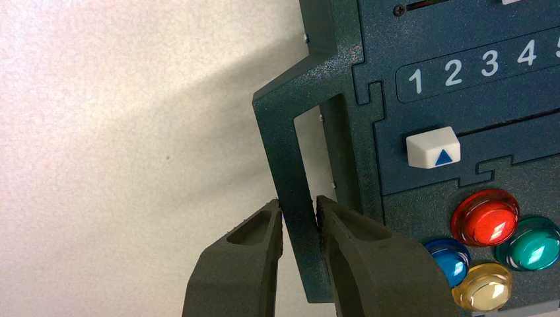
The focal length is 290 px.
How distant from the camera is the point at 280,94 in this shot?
115mm

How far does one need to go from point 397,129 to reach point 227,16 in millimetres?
128

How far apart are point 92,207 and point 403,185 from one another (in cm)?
22.7

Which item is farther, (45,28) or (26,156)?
(26,156)

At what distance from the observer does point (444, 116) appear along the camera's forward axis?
123mm

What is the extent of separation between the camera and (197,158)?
21.5cm

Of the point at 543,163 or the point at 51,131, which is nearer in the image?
the point at 543,163

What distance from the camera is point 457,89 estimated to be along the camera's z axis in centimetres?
11.9

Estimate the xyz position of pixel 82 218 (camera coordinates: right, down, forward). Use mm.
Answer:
(-159, 48, 228)

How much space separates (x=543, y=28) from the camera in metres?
0.111

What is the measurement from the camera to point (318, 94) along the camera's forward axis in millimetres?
115

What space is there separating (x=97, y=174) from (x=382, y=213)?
0.203m

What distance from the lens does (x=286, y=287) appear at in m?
0.269

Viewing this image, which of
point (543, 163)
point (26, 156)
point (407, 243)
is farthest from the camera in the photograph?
point (26, 156)

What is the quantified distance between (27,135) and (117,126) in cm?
6.4

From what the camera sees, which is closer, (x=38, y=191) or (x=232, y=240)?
(x=232, y=240)

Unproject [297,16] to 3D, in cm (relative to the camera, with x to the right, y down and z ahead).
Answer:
(1.2, -9.2, 18.3)

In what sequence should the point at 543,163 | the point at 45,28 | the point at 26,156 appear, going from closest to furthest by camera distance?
the point at 543,163
the point at 45,28
the point at 26,156

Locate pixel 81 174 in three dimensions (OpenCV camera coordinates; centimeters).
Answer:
(-14.9, 1.1, 21.4)

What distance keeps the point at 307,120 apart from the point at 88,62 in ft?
0.495

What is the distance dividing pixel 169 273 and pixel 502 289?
24.4 centimetres

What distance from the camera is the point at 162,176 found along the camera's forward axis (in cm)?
21.8

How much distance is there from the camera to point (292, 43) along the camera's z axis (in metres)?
0.189
